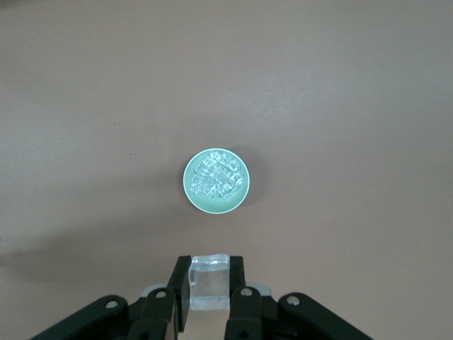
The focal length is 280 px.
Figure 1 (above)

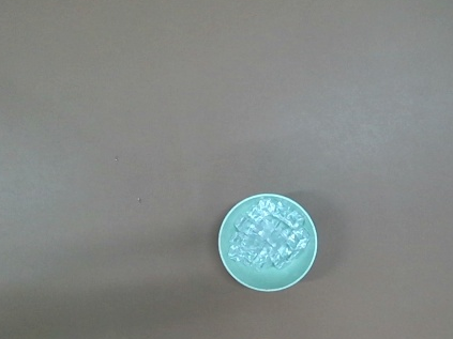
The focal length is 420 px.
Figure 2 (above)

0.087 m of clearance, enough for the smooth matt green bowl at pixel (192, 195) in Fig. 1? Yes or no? no
